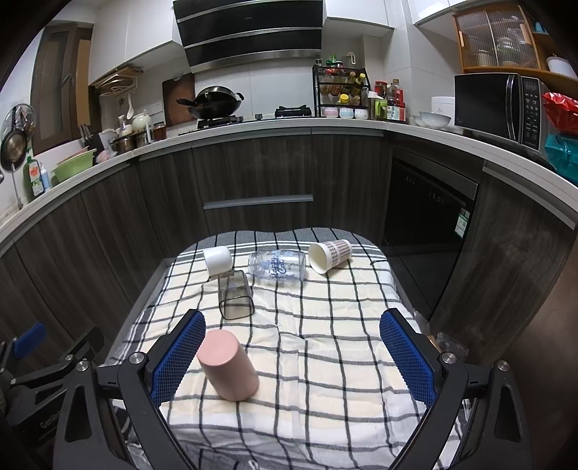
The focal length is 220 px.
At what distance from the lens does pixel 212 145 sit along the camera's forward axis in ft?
3.16

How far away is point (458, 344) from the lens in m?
0.51

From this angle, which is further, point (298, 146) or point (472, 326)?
point (298, 146)

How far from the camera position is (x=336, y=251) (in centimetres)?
51.2

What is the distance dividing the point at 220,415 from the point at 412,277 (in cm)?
92.3

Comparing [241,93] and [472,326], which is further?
[241,93]

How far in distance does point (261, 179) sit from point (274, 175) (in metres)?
0.07

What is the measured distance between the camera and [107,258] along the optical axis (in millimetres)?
782

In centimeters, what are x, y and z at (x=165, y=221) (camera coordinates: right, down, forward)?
(-76.7, -16.4, 118.3)

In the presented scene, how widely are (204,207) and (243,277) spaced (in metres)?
0.83

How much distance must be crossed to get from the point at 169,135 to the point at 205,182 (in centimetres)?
77.1

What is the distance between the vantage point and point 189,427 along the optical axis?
0.23 metres

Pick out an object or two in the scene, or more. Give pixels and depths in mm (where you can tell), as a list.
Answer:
- clear printed cup [276, 269]
- white cup [217, 260]: 514 mm
- paper cup [330, 255]: 497 mm
- pink cup [228, 365]: 236 mm
- checked cloth [325, 325]: 401 mm
- square smoky glass [236, 295]

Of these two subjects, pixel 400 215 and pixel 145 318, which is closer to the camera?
pixel 145 318

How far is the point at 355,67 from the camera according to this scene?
106.0cm

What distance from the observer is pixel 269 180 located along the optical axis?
107.9cm

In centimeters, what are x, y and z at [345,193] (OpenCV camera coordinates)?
(27.6, -28.6, 111.5)

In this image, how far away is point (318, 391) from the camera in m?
0.29
